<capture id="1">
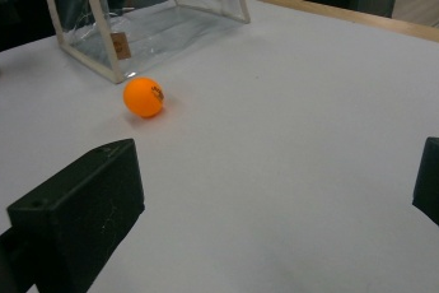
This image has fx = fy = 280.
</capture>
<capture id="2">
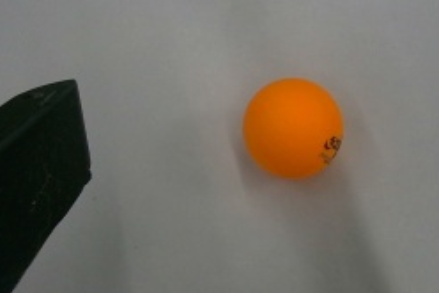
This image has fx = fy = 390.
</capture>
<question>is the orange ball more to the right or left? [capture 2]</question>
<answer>right</answer>
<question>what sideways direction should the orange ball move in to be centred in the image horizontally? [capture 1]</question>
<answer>right</answer>
